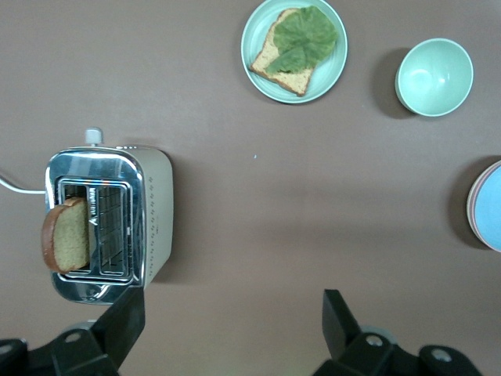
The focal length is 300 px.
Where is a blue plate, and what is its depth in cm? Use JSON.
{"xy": [327, 72], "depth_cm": 58.4}
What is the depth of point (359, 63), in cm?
59.2
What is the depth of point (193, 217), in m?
0.639
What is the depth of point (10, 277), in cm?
65.8
